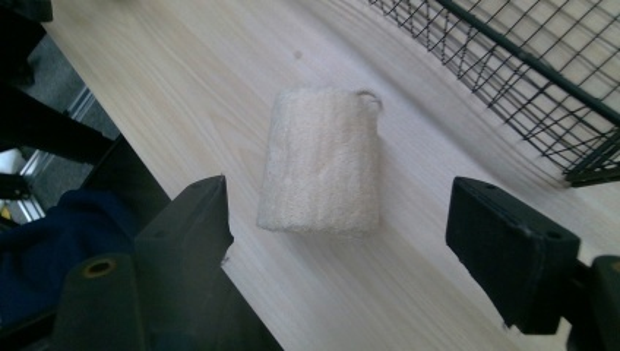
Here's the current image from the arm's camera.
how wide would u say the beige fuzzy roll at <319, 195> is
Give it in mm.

About 60mm.

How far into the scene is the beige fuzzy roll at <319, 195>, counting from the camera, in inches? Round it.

About 6in.

